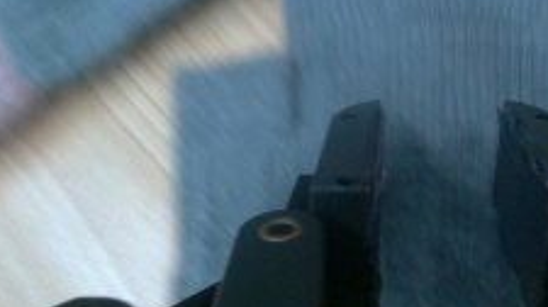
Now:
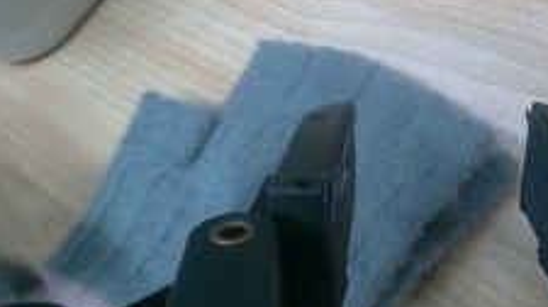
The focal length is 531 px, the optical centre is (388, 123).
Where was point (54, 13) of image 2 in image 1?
out of view
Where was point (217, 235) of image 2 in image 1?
on the gripper
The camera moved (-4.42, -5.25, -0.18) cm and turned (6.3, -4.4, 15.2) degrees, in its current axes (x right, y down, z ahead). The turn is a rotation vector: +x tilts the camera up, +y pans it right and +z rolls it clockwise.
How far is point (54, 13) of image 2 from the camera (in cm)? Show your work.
Same point in image 1: out of view, so can't triangulate
Depth: about 22.8 cm
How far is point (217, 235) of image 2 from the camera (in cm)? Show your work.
Same point in image 1: it moves with the camera, so can't triangulate
Depth: about 6.9 cm
